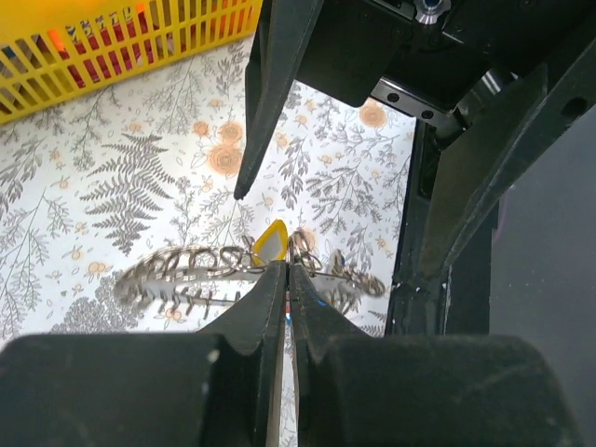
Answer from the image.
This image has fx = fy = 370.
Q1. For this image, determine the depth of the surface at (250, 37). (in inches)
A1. In camera coordinates, the surface at (250, 37) has a depth of 21.3 inches.

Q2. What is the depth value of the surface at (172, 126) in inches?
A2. The surface at (172, 126) appears at a camera distance of 18.3 inches.

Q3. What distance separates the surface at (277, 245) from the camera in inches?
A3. The distance from the camera to the surface at (277, 245) is 7.5 inches.

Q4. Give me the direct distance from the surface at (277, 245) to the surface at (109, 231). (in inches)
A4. distance from the surface at (277, 245) to the surface at (109, 231) is roughly 11.3 inches

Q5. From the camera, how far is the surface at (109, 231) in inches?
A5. The distance from the camera to the surface at (109, 231) is 15.8 inches.

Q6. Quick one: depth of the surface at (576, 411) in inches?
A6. The surface at (576, 411) sits 16.2 inches from the camera.

